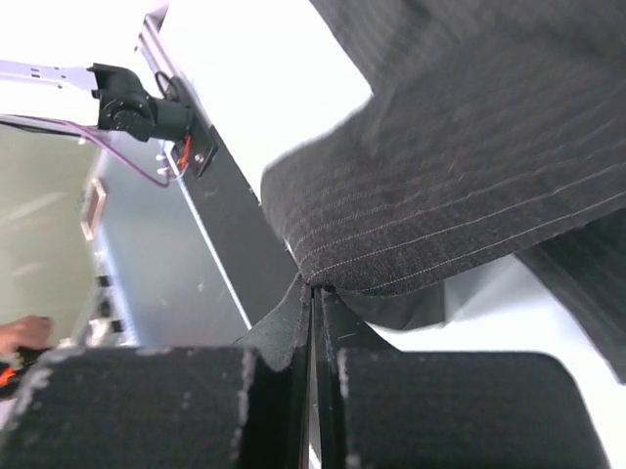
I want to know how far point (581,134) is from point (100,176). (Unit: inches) 39.1 inches
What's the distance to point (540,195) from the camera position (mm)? 189 millimeters
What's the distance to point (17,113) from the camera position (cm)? 47.1 centimeters
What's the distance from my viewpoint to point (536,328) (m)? 0.285 meters
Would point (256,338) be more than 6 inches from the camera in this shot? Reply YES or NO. NO
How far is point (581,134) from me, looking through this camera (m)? 0.210 meters
